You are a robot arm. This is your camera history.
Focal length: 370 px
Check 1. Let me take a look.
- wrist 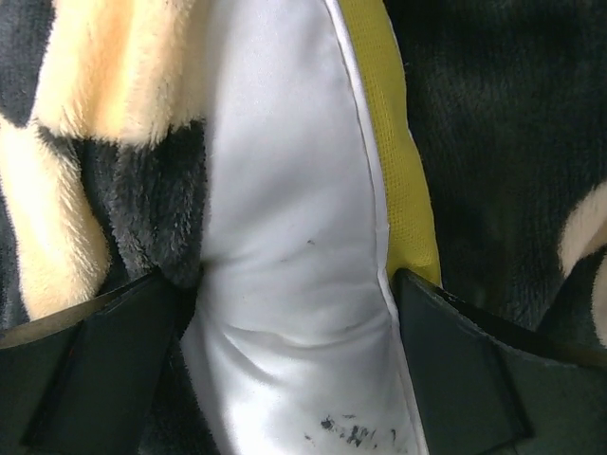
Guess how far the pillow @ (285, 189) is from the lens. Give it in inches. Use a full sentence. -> Seen from the camera, the pillow @ (285, 189) lies at a depth of 4.4 inches.
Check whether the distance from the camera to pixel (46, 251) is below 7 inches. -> yes
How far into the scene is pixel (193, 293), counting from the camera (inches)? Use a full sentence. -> Pixel (193, 293) sits 5.0 inches from the camera.
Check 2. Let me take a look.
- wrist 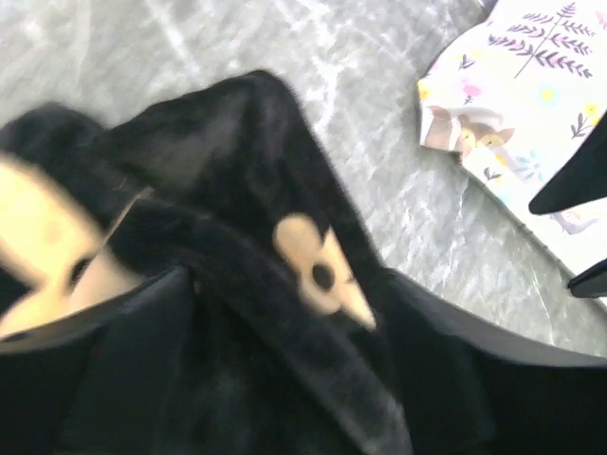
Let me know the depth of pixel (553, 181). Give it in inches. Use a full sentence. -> The camera sees pixel (553, 181) at a depth of 9.3 inches.
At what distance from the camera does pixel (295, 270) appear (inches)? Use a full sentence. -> From where the picture was taken, pixel (295, 270) is about 11.9 inches away.
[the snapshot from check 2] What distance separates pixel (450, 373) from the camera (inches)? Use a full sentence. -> The depth at pixel (450, 373) is 3.0 inches.
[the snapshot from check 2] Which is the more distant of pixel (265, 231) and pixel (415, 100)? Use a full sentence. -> Checking pixel (265, 231) against pixel (415, 100), the farther from the camera turns out to be pixel (415, 100).
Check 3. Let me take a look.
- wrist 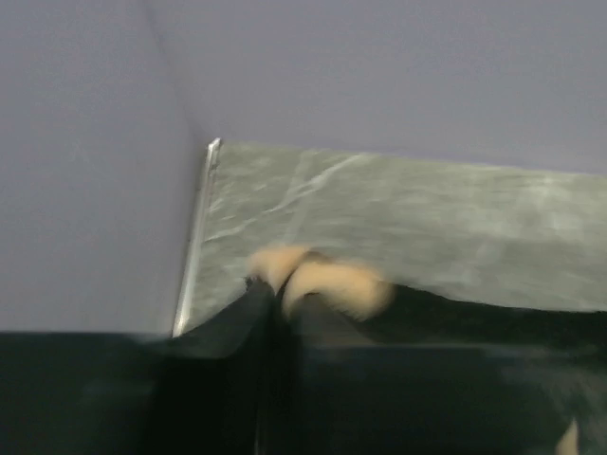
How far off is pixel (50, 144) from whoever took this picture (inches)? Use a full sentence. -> In camera coordinates, pixel (50, 144) has a depth of 8.6 inches.
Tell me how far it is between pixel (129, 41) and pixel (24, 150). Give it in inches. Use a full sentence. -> In the real scene, pixel (129, 41) and pixel (24, 150) are separated by 5.6 inches, point to point.
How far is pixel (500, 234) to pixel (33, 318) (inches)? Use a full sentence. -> Taking depth into account, pixel (500, 234) and pixel (33, 318) are 18.4 inches apart.
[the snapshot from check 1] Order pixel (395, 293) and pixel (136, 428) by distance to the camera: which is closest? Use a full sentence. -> Of pixel (395, 293) and pixel (136, 428), the lower depth value goes to pixel (136, 428).
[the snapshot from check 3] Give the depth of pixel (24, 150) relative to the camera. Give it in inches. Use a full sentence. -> The distance from the camera to pixel (24, 150) is 7.9 inches.
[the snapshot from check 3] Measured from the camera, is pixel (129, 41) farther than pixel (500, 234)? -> no
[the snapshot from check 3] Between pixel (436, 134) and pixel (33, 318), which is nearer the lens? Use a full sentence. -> Of the two, pixel (33, 318) and pixel (436, 134), the one nearest the camera is pixel (33, 318).
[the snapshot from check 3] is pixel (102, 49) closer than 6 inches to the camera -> no
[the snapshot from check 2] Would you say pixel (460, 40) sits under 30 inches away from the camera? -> yes
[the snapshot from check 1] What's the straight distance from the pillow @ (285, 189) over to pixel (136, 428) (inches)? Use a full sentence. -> The direct distance between the pillow @ (285, 189) and pixel (136, 428) works out to 3.3 inches.
